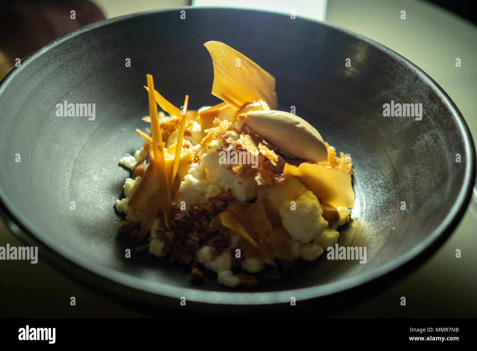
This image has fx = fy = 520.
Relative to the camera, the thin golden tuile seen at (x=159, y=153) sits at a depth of 0.224 m.
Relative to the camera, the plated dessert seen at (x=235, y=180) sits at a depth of 0.219 m.
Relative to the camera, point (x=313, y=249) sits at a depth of 0.217 m.
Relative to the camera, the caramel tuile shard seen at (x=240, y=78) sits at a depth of 0.253 m.
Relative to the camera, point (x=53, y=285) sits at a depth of 0.207 m.
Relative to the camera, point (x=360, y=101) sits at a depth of 0.273 m.
